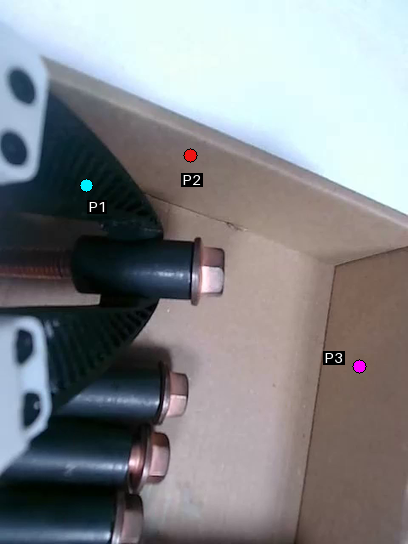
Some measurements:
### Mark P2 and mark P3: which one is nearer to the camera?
mark P2

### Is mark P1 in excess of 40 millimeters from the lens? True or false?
true

